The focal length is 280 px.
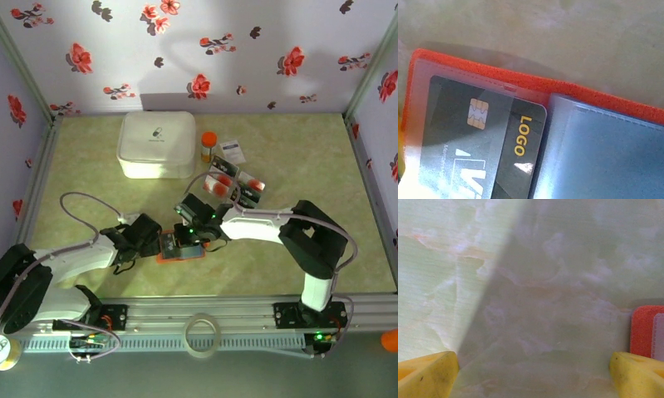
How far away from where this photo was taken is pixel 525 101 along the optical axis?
0.110 meters

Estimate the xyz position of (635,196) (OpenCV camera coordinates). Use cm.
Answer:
(3.6, 3.4, 9.9)

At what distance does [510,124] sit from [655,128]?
0.052m

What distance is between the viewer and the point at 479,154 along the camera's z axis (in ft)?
0.395

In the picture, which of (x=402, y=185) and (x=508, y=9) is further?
(x=402, y=185)

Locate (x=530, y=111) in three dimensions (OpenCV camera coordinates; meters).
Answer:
(0.000, 0.005, 0.109)

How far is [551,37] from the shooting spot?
0.106 metres

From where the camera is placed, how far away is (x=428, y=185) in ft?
0.443

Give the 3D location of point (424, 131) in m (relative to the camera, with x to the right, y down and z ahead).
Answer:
(-0.053, 0.016, 0.131)

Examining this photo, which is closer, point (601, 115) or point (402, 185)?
point (601, 115)

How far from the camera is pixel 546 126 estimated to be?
0.108 metres

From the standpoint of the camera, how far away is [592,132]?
0.101 metres

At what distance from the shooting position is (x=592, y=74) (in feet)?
0.336

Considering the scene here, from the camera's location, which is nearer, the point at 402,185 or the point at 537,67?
the point at 537,67

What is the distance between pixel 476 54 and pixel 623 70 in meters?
0.059

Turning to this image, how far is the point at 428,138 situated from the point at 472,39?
53mm

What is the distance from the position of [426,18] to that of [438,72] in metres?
0.027

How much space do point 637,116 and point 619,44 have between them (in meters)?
0.026

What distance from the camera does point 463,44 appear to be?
12.0cm

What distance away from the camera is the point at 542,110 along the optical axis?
108mm

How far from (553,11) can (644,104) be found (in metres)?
0.046
